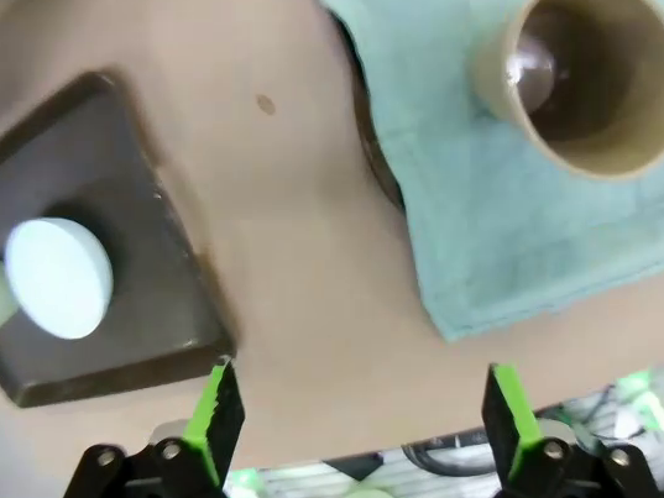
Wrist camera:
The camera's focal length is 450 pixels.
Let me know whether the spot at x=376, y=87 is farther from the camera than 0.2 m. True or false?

true

